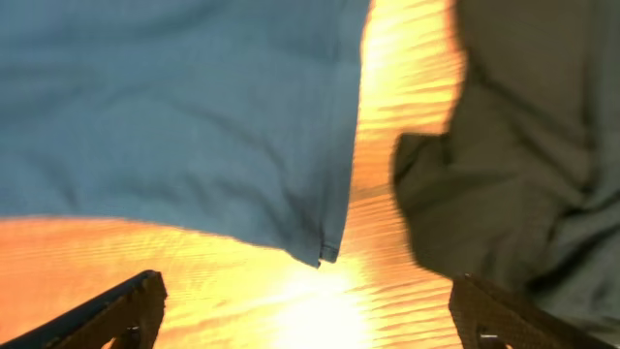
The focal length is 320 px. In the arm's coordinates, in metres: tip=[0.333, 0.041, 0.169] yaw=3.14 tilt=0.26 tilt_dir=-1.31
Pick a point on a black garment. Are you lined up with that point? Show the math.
Black garment: pixel (507, 183)
Spot straight below the gripper: (322, 178)
Offset right in the image ≈ 0.139 m
Offset up in the image ≈ 0.003 m
Image right, in the arm's axes = (cos(yaw), sin(yaw)) = (cos(3.14), sin(3.14)) = (-1.000, 0.002)
Image up, in the arm's axes = (-sin(yaw), cos(yaw)) = (-0.002, -1.000)
Move = offset right * image right + offset up * image up = 0.139 * (-1.000, 0.002) + 0.003 * (-0.002, -1.000) = (-0.139, -0.003) m
Target = tip + move = (0.333, 0.041) + (-0.139, -0.003) = (0.194, 0.038) m
Length of the move = sqrt((-0.139)^2 + (-0.003)^2) = 0.139 m
Lined up (within 0.02 m)? 0.139 >= 0.02, so no
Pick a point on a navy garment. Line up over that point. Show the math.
Navy garment: pixel (179, 101)
Spot straight below the gripper: (322, 178)
Offset right in the image ≈ -0.124 m
Offset up in the image ≈ 0.065 m
Image right, in the arm's axes = (cos(yaw), sin(yaw)) = (cos(3.14), sin(3.14)) = (-1.000, 0.002)
Image up, in the arm's axes = (-sin(yaw), cos(yaw)) = (-0.002, -1.000)
Move = offset right * image right + offset up * image up = -0.124 * (-1.000, 0.002) + 0.065 * (-0.002, -1.000) = (0.124, -0.065) m
Target = tip + move = (0.333, 0.041) + (0.124, -0.065) = (0.457, -0.024) m
Length of the move = sqrt(0.124^2 + (-0.065)^2) = 0.140 m
Lined up already (within 0.02 m)? 0.140 >= 0.02, so no
